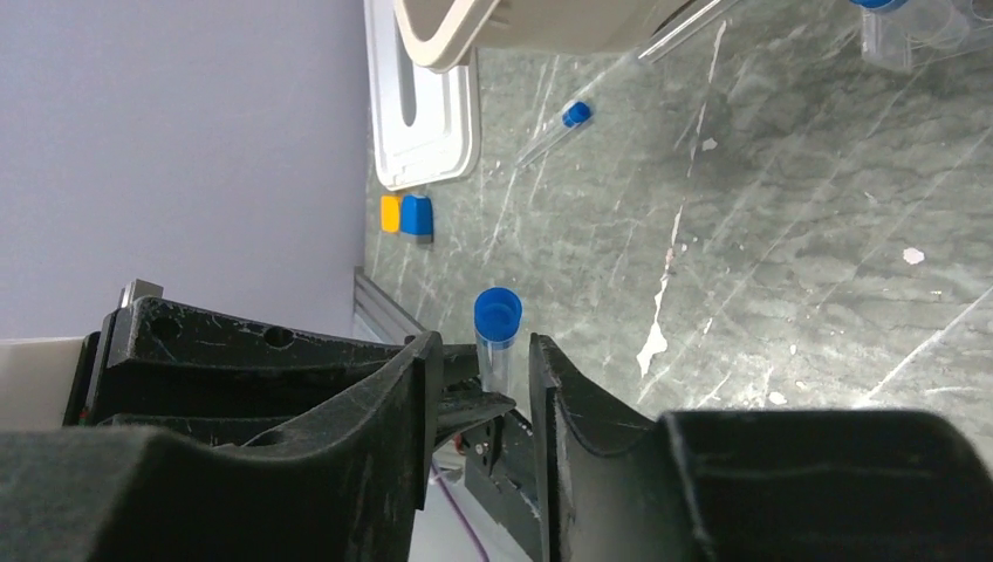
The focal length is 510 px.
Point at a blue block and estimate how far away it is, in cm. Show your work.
Pixel: (415, 205)
Edges: (416, 196), (416, 241)
Apparent size = 241 - 196 = 45 px
Physical size ≈ 4.9 cm
Depth = focal length × physical size / apparent size = 510 × 4.9 / 45 = 55.5 cm
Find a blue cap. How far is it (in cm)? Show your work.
Pixel: (498, 309)
Edges: (498, 287), (498, 341)
Apparent size = 341 - 287 = 54 px
Physical size ≈ 1.4 cm
Depth = focal length × physical size / apparent size = 510 × 1.4 / 54 = 13.2 cm
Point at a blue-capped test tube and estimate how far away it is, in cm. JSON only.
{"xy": [577, 114], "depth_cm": 34.8}
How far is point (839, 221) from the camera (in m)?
0.234
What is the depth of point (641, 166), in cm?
32.2
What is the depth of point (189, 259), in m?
0.623
